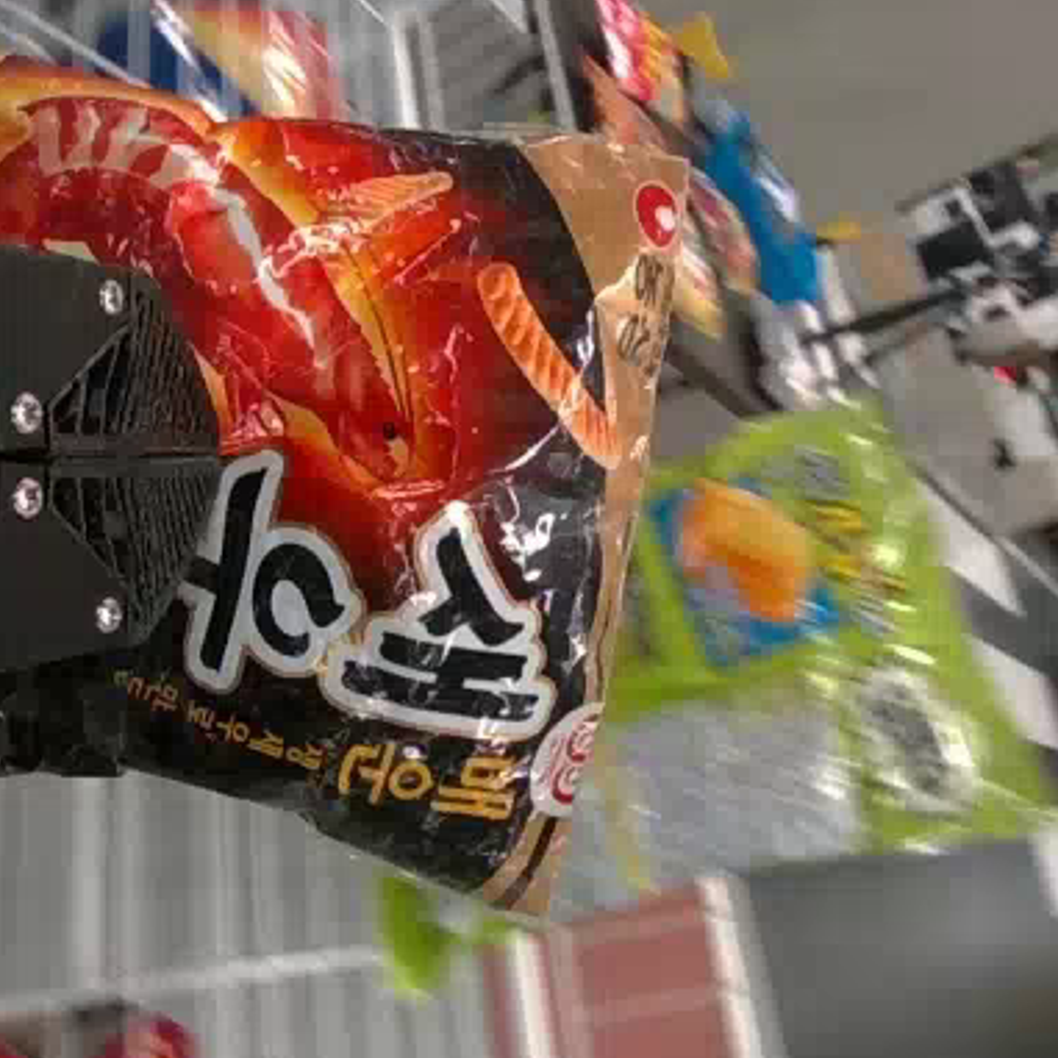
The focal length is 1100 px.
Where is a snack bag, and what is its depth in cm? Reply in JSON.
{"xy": [798, 628], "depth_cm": 36.6}
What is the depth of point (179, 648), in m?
0.172
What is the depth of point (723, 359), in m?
1.506
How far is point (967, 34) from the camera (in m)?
2.115
